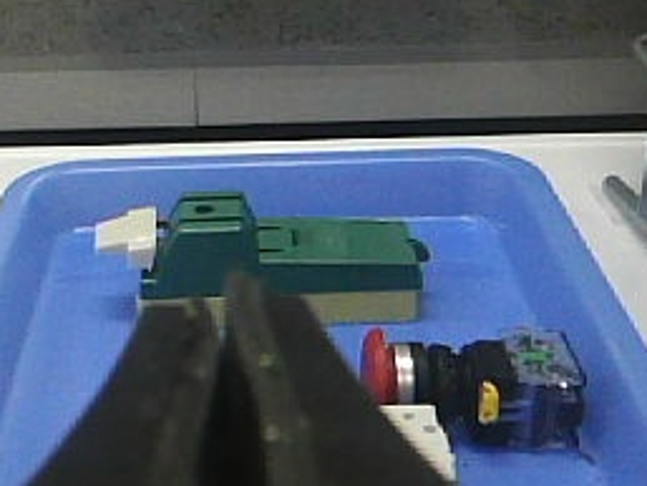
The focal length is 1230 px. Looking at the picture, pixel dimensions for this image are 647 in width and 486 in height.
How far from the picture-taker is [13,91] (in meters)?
0.711

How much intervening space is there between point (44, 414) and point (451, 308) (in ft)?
0.589

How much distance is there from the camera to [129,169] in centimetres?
61.4

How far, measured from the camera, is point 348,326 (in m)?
0.531

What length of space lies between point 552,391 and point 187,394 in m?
0.361

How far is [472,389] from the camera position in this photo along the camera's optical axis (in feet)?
1.478

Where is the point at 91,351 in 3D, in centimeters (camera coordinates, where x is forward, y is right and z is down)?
(51.8, -9.7, 4.5)

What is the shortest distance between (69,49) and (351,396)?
2.065ft

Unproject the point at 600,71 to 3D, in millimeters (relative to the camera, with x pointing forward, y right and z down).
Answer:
(724, 160, -99)

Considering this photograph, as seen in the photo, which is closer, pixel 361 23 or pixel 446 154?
pixel 446 154

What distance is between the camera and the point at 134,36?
69.6 cm

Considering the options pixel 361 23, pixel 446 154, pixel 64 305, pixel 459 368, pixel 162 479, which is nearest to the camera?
pixel 162 479

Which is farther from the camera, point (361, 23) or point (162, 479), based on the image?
point (361, 23)

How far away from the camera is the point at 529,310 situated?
54.0cm

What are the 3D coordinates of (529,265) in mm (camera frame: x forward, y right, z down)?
(559, 90, 9)

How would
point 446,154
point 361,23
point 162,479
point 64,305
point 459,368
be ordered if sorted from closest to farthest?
1. point 162,479
2. point 459,368
3. point 64,305
4. point 446,154
5. point 361,23

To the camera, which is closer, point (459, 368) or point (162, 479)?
point (162, 479)

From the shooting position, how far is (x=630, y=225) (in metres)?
0.626

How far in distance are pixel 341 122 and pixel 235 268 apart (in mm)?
236

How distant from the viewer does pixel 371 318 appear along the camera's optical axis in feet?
1.753

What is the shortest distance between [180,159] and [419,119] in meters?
0.177

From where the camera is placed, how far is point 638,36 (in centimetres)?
71.6

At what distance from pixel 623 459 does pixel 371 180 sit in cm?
22.5
